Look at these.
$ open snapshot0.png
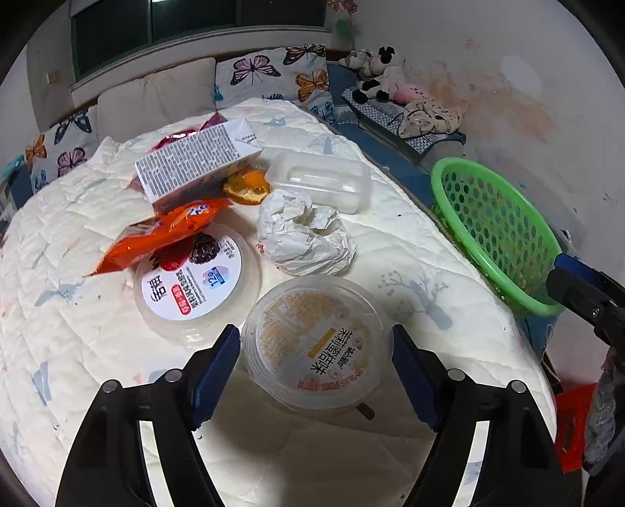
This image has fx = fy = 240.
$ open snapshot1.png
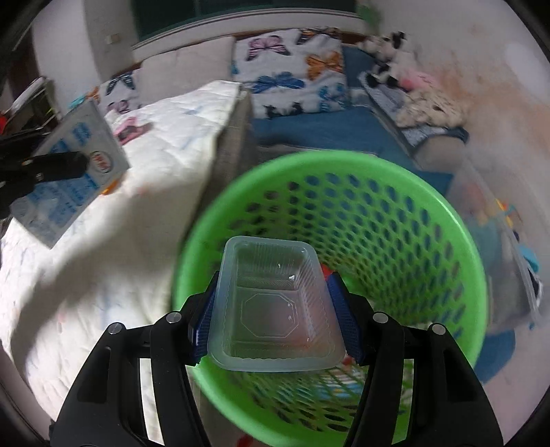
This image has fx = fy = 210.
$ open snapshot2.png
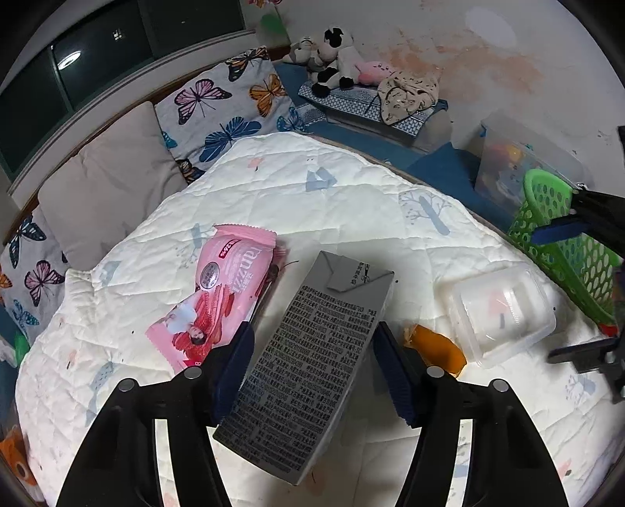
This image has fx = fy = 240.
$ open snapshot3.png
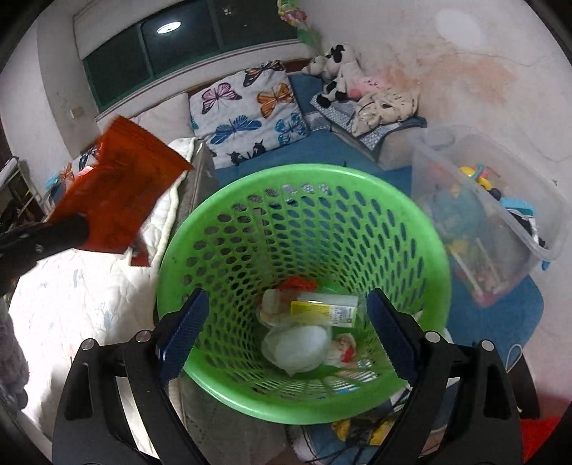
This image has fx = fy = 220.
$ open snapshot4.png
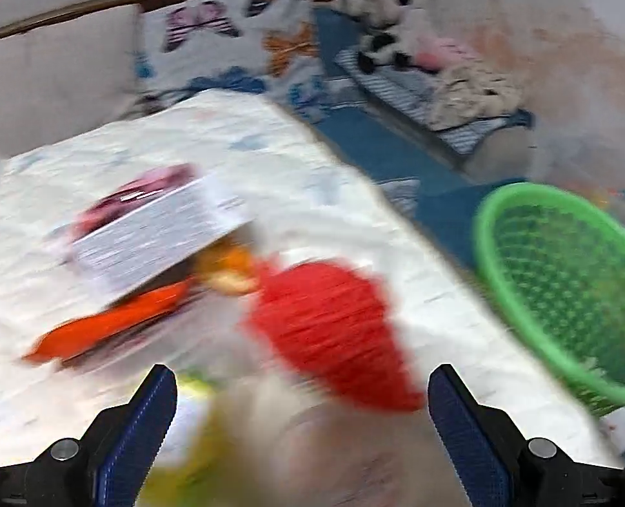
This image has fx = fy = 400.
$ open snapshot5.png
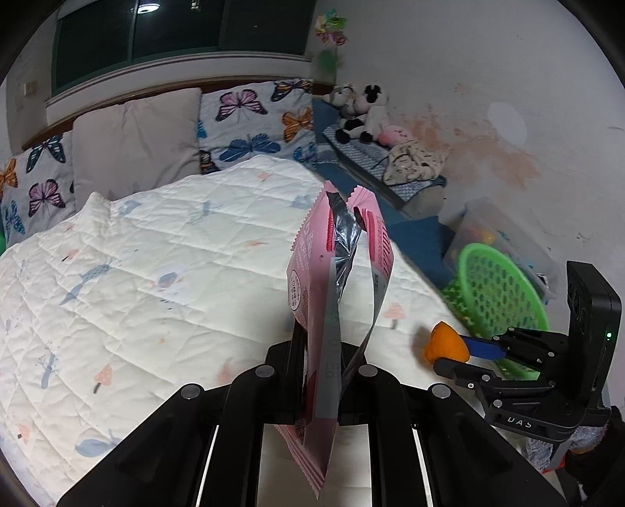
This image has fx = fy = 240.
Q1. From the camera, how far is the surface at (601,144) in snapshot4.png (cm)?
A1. 78.9 cm

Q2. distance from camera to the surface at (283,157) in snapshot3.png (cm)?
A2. 101.2 cm

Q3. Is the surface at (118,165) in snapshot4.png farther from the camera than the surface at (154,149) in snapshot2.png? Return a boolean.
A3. False

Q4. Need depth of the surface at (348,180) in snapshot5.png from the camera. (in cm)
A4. 114.3 cm

